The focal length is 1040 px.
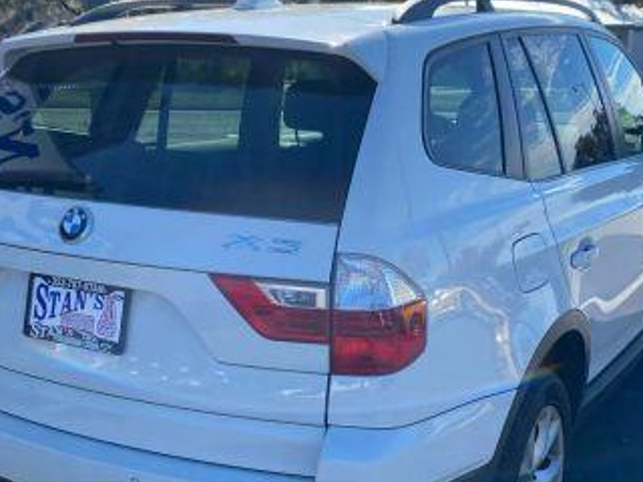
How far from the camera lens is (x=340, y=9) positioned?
373 cm

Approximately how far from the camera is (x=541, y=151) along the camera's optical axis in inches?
141

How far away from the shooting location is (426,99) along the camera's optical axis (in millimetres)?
2967

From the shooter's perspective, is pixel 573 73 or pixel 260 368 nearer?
pixel 260 368

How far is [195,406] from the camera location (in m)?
2.71

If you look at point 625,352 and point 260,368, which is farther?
point 625,352

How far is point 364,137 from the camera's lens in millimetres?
2744

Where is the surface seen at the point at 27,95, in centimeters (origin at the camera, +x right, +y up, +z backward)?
(-94, 47, -334)

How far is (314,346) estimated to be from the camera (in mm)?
2604

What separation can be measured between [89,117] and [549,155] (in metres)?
1.56

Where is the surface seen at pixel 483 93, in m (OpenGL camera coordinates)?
(0.51, 0.47, -3.35)

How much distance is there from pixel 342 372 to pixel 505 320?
2.11 feet

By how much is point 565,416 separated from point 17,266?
188 centimetres

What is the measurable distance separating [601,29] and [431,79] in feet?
6.63

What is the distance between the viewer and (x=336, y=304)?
257cm

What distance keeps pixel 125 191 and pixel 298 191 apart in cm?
51

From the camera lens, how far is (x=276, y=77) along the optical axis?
2.93 meters

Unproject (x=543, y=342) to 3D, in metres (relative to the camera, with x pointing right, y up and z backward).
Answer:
(0.69, -0.32, -3.23)

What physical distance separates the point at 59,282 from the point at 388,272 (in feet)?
3.13

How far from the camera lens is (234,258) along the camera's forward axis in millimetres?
2626
